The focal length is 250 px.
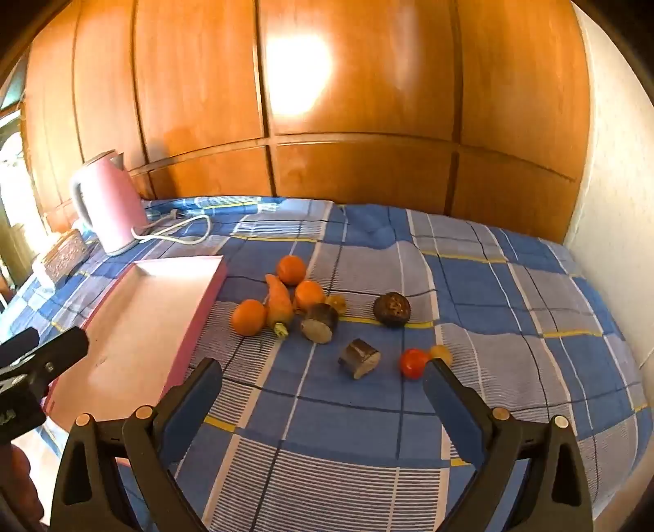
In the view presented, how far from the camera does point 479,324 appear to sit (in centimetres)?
26.5

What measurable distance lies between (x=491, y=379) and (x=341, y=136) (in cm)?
48.1

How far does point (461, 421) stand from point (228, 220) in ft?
1.72

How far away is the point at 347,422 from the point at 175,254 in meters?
0.41

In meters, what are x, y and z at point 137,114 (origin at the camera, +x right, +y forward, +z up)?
(-0.502, 0.424, 0.467)

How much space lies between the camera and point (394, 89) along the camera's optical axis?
1.156 feet

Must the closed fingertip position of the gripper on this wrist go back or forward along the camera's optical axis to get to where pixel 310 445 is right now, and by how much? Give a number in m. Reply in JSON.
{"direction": "forward", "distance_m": 0.045}

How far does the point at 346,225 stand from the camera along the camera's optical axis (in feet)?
1.41

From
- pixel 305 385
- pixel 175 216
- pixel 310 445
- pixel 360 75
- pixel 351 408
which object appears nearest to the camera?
pixel 310 445

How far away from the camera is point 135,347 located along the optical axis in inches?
9.62

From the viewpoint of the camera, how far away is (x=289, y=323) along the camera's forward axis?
0.869ft

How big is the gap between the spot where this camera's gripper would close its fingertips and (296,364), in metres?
0.12

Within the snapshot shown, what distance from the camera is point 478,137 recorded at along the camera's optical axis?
0.37 m

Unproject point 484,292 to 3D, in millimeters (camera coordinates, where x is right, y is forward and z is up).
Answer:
(235, 307, -10)

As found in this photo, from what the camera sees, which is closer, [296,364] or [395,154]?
[296,364]

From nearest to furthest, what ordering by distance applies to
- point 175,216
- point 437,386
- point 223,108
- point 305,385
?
point 437,386, point 305,385, point 223,108, point 175,216

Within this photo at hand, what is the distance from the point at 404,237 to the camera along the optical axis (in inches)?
15.41

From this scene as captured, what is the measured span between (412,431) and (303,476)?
0.319 ft

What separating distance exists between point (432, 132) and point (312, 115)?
240 mm

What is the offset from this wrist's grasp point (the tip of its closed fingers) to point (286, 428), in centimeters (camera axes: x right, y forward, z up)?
(-3.1, 5.7, -8.3)

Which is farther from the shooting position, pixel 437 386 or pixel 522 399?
pixel 522 399

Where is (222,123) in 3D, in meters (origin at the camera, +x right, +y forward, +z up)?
(-0.221, 0.445, 0.360)

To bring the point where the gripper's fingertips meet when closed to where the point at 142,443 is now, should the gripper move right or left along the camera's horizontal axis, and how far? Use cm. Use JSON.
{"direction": "left", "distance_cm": 5.3}

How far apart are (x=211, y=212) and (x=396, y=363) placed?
0.54 metres

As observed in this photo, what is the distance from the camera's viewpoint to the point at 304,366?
238 millimetres

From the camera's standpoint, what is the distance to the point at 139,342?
251 mm
